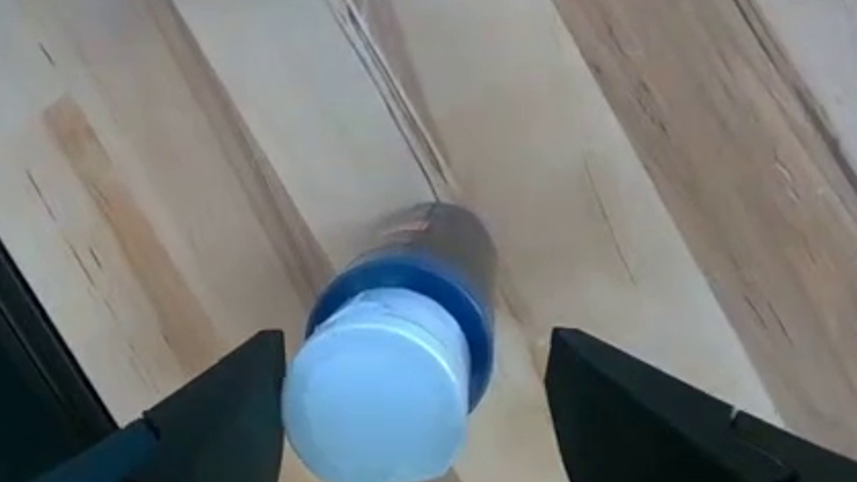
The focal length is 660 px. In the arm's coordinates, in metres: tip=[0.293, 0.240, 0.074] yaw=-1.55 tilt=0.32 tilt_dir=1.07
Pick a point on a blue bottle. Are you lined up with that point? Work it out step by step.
Blue bottle: pixel (384, 351)
Going straight down, the gripper lands at: (424, 353)
Error right in the image ≈ -0.002 m
Error up in the image ≈ 0.007 m
Image right, in the arm's axes = (cos(yaw), sin(yaw)) = (cos(-1.55), sin(-1.55)) = (0.021, -1.000)
Image up, in the arm's axes = (-sin(yaw), cos(yaw)) = (1.000, 0.021)
Move = error right × image right + error up × image up = -0.002 × (0.021, -1.000) + 0.007 × (1.000, 0.021) = (0.007, 0.002) m
New position = tip + move = (0.293, 0.240) + (0.007, 0.002) = (0.300, 0.242) m
Distance to move = √(0.007² + 0.002²) = 0.007 m
Lined up (within 0.02 m)? 0.007 < 0.02, so yes
